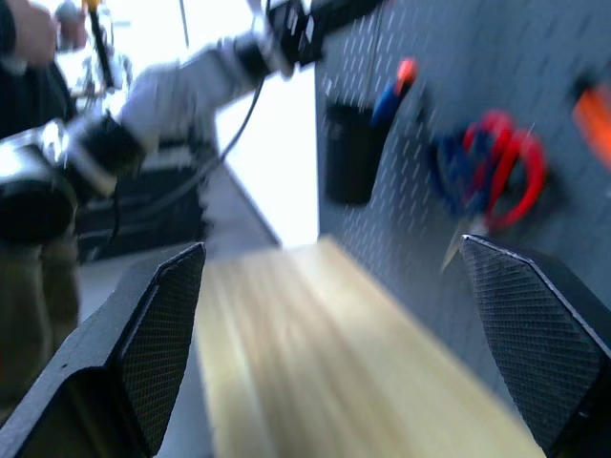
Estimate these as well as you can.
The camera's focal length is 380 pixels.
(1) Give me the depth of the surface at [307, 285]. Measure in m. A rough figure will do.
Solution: 0.61
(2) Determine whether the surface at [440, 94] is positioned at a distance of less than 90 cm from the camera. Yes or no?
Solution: Yes.
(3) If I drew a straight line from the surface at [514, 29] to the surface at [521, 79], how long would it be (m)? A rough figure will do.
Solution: 0.04
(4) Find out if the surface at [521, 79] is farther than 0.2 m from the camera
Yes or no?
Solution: Yes.
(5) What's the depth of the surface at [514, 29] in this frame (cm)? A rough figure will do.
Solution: 30
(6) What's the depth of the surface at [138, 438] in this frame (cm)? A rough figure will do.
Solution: 6
